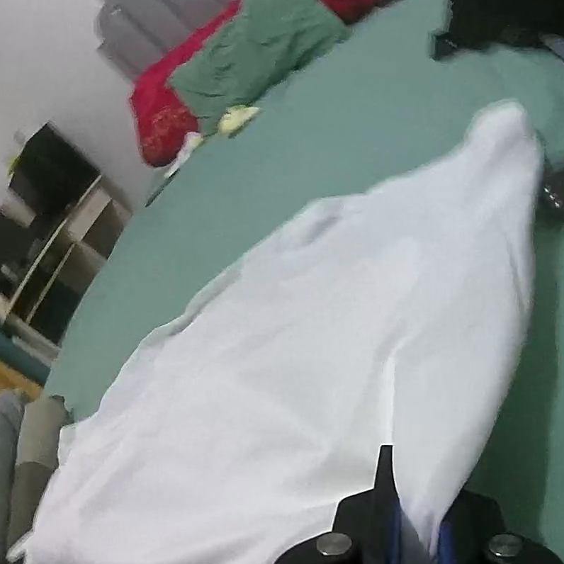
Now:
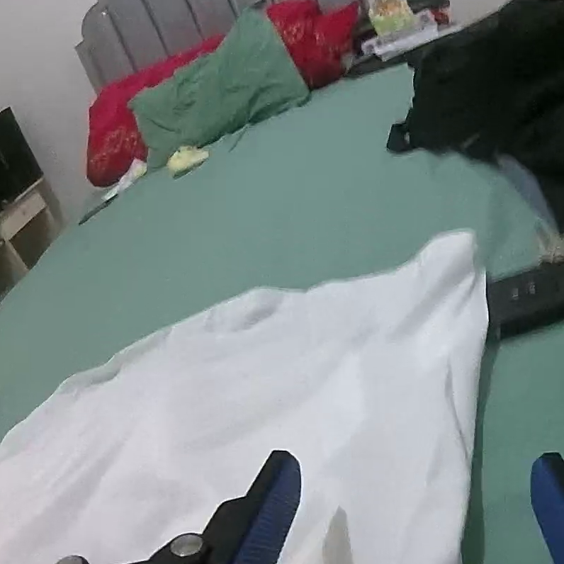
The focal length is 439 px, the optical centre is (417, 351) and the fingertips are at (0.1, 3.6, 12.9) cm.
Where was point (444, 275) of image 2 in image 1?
[496, 145]
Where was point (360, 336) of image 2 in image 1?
[420, 222]
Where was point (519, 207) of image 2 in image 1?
out of view
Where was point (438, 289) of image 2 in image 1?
[492, 159]
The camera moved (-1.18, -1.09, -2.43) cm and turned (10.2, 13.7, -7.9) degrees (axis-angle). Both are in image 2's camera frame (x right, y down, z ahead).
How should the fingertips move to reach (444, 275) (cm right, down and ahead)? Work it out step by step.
In image 1: (496, 145)
Lens distortion: too large to triangulate
Depth by eye ≈ 24.3 cm
Right of the camera = (x − centre x) × depth / focal length = (444 − 417) × 24.3 / 439 = 1.5 cm
Down from the camera = (y − centre y) × depth / focal length = (275 − 351) × 24.3 / 439 = -4.2 cm
From the fingertips = (right, down, depth) − fingertips = (1.5, -4.2, 24.3) − (0.1, 3.6, 12.9) = (1.4, -7.8, 11.4) cm
Would the fingertips close on that exact spot? no
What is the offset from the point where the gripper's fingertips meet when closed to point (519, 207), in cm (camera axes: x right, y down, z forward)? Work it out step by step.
In image 1: out of view, so can't triangulate
Depth by eye ≈ 32.1 cm
Right of the camera ≈ 7.9 cm
Down from the camera ≈ -11.2 cm
From the fingertips = (right, down, depth) − fingertips = (7.9, -11.2, 32.1) − (0.1, 3.6, 12.9) = (7.8, -14.8, 19.2) cm
Would the fingertips close on that exact spot? no
